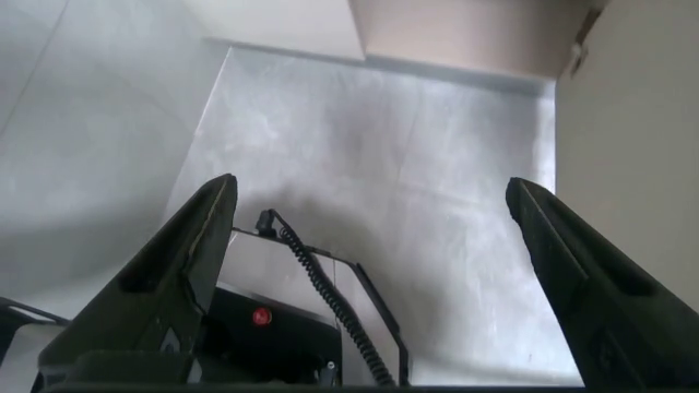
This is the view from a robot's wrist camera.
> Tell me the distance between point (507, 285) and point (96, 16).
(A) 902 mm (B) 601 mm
A
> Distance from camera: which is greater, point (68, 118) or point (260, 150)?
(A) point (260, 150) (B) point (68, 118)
A
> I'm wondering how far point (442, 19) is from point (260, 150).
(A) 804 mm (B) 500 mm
B
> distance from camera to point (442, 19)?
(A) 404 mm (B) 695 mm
B
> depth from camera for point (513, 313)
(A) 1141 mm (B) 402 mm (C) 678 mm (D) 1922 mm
C
